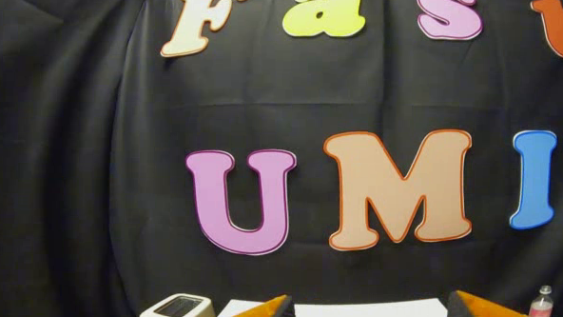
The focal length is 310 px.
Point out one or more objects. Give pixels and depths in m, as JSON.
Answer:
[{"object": "small white toaster", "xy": [175, 314], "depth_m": 0.568}, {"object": "small bottle", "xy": [541, 305], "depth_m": 0.421}]

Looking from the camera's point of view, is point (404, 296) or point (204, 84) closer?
point (404, 296)

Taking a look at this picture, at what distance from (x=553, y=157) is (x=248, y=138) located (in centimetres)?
79.5

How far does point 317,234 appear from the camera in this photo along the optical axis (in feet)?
2.196

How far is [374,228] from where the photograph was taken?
641 mm

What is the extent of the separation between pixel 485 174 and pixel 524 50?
43.3cm

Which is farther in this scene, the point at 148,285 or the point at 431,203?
the point at 148,285

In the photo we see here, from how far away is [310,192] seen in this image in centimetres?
68.3

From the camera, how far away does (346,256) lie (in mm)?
649

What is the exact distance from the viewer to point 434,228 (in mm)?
607

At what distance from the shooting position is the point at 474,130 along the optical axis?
60.8 centimetres

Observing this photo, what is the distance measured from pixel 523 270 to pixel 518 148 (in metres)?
0.383

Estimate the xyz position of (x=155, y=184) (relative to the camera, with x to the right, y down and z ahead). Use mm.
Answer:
(-349, 75, 781)

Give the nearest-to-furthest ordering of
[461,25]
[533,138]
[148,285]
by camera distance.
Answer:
[533,138] → [461,25] → [148,285]

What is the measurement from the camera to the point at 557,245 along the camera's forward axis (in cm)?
52.5

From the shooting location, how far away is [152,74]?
827 millimetres

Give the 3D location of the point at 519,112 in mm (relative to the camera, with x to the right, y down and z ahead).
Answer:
(584, -138, 581)

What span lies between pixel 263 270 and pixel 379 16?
31.36 inches
